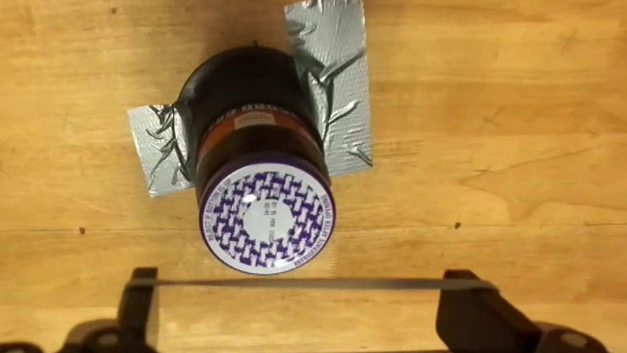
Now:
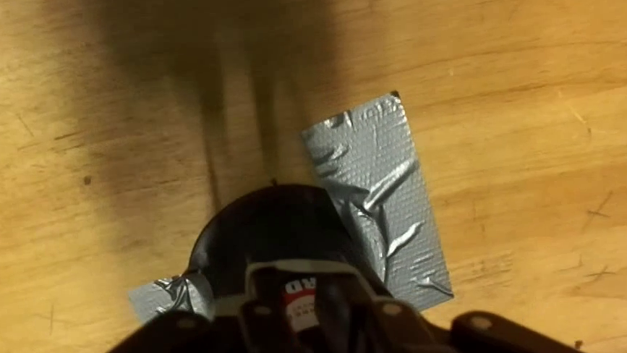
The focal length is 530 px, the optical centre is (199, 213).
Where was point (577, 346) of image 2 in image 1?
[456, 226]
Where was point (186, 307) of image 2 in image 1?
[170, 131]
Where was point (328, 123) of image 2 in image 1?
[305, 3]
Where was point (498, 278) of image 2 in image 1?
[407, 159]
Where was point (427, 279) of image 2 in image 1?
[354, 148]
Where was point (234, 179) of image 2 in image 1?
[225, 34]
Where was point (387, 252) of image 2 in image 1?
[329, 118]
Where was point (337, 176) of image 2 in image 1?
[303, 49]
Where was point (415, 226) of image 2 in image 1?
[354, 102]
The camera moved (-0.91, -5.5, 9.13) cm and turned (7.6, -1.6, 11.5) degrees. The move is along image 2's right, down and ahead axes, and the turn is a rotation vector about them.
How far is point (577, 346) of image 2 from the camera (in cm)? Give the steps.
Same point in image 1: (456, 226)
Lens distortion: small
Without the rotation = (456, 226) rotated by (-7.6, 1.6, -11.5) degrees = (480, 243)
Disparity in y = 243 - 346 = -103 px
Pixels from centre = 243 - 213 = 30 px
Depth = (focal length · move down - pixels from centre · move ahead) / disparity = (530 · (-5.5) - 30 · 9.13) / (-103) = (-2915 - 273.9) / (-103) = -3188.9 / (-103) = 31.0 cm
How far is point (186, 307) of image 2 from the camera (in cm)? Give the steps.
Same point in image 1: (170, 131)
Lens distortion: small
Without the rotation = (170, 131) rotated by (-7.6, 1.6, -11.5) degrees = (176, 207)
Disparity in y = 207 - 307 = -100 px
Pixels from centre = 207 - 213 = -6 px
Depth = (focal length · move down - pixels from centre · move ahead) / disparity = (530 · (-5.5) - (-6) · 9.13) / (-100) = (-2915 - (-54.78)) / (-100) = -2860.22 / (-100) = 28.6 cm
